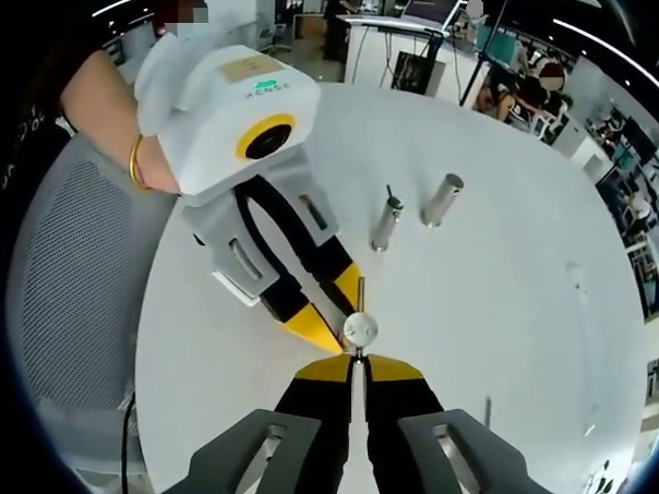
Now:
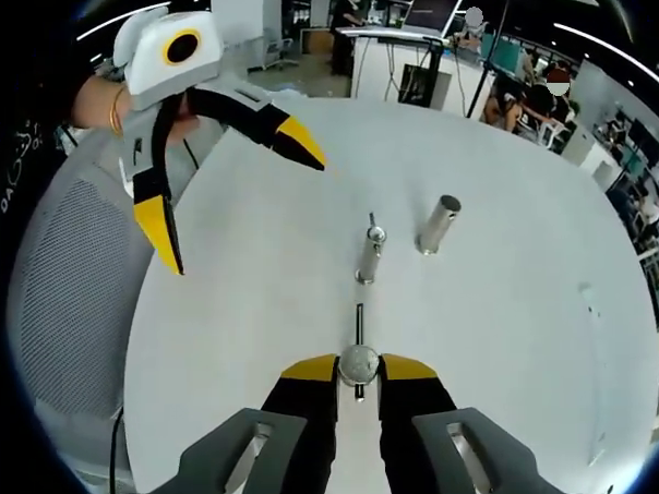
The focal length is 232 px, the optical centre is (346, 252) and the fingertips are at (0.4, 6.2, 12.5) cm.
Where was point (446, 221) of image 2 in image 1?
[450, 196]
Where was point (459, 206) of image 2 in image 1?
[462, 184]
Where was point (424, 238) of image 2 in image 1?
[429, 212]
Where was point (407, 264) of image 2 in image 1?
[413, 235]
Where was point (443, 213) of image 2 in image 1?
[448, 188]
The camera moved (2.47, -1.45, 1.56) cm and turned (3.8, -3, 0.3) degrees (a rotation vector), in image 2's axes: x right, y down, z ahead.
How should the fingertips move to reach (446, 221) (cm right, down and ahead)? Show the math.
In image 1: (450, 196)
Lens distortion: too large to triangulate
Estimated depth ~ 17.9 cm
Right of the camera ~ 8.3 cm
Down from the camera ~ -2.6 cm
Offset = (right, down, depth) - fingertips = (8.3, -2.6, 17.9) - (0.4, 6.2, 12.5) = (7.9, -8.8, 5.4) cm
Is that point where the fingertips would close? no
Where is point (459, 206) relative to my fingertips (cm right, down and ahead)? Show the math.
In image 1: (462, 184)
Lens distortion: too large to triangulate
Estimated depth ~ 17.0 cm
Right of the camera ~ 9.2 cm
Down from the camera ~ -3.8 cm
Offset = (right, down, depth) - fingertips = (9.2, -3.8, 17.0) - (0.4, 6.2, 12.5) = (8.8, -10.0, 4.5) cm
Is that point where the fingertips would close? no
